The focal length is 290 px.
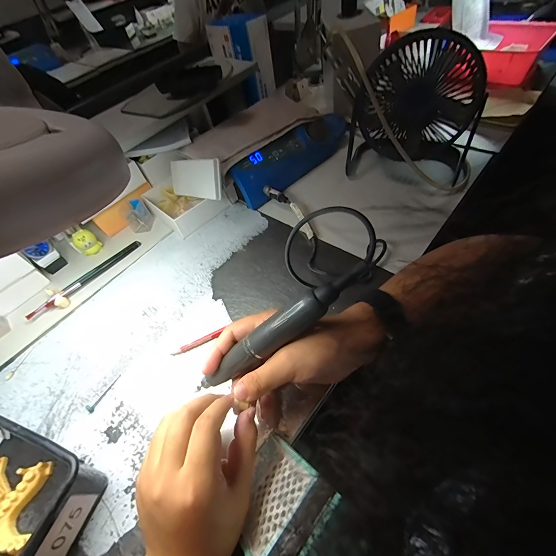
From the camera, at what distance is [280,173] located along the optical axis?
20.22 inches

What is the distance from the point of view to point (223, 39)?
57.8cm

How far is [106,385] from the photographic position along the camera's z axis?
1.155ft

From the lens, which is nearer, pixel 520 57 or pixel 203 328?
pixel 203 328

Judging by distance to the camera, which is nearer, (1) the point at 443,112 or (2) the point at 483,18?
(1) the point at 443,112

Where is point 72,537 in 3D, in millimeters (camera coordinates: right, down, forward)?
(-183, 231, 254)

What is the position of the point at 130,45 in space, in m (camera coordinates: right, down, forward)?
(-0.798, -1.258, 1.547)

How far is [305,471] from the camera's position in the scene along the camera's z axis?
0.232m

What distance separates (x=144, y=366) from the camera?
0.358m

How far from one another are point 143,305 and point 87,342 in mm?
87

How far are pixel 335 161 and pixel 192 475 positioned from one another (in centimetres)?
55.4

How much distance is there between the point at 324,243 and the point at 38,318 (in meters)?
0.457

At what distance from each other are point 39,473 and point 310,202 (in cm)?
49.1

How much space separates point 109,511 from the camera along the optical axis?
27.5 cm

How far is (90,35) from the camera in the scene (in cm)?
153.9

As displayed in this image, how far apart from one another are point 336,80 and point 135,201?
431 millimetres

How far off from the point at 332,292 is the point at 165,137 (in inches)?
19.18

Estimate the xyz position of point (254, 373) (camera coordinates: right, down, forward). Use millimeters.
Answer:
(-20, 84, 252)

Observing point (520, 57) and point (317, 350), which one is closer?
point (317, 350)

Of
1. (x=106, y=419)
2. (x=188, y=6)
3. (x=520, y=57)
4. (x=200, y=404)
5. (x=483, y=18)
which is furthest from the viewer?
(x=188, y=6)

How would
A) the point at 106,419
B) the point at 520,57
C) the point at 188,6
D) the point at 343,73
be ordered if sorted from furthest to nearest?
the point at 188,6 → the point at 520,57 → the point at 343,73 → the point at 106,419

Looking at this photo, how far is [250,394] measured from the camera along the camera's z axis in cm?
24.9

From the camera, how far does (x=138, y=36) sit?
153.7 centimetres
